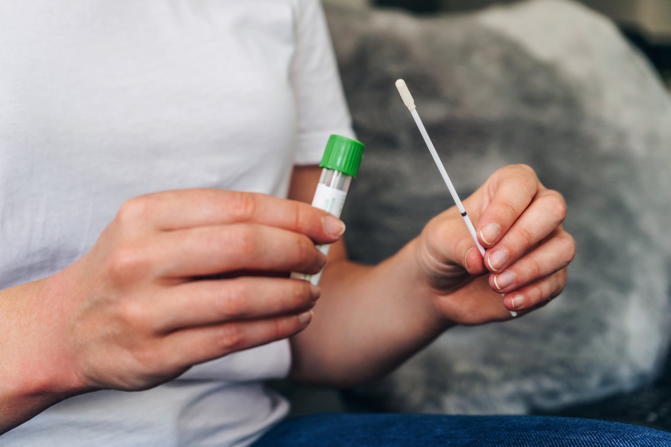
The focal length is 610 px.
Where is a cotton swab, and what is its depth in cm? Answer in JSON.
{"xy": [438, 161], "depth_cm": 34.4}
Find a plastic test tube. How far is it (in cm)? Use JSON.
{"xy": [334, 183], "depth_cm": 33.3}
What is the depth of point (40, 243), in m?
0.348
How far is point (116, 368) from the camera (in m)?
0.285
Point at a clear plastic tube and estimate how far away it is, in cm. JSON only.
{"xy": [329, 204], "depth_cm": 33.0}
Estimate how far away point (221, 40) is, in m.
0.416
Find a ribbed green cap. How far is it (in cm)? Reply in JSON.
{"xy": [343, 155], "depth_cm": 32.8}
